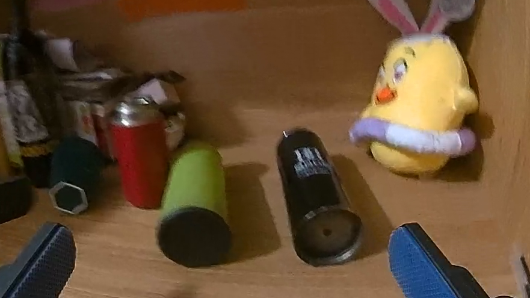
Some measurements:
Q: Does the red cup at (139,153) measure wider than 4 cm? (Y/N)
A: Y
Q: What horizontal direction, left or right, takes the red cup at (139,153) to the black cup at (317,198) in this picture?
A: right
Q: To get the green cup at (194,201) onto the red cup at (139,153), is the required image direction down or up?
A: up
